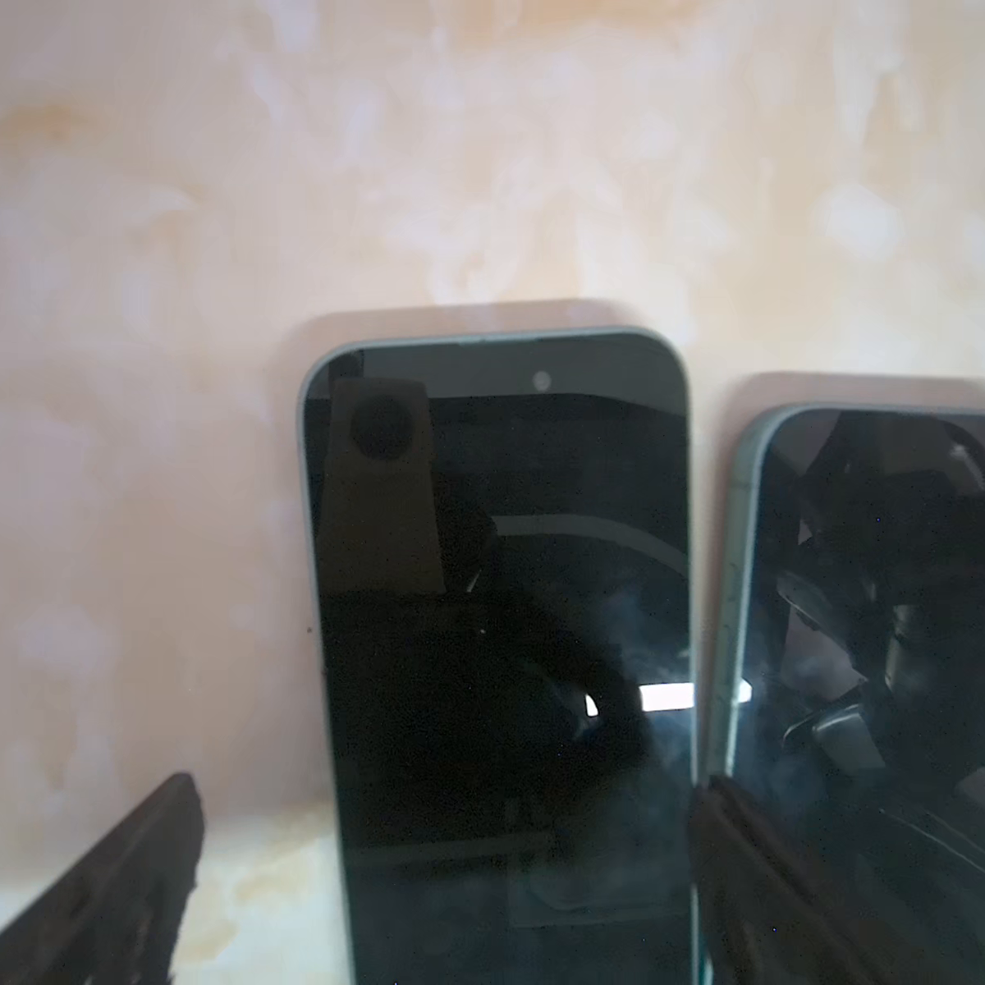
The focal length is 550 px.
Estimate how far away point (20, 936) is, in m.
0.061
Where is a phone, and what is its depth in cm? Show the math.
Position in the image: (500, 456)
Edges: (322, 663), (692, 656)
Span in the image = sqrt((692 - 322)^2 + (663 - 656)^2) = 370 px
Physical span ≈ 7.2 cm
Depth = focal length * physical span / span in the image = 550 * 7.2 / 370 = 10.7 cm
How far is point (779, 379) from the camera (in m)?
0.115
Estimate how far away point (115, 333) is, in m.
0.099
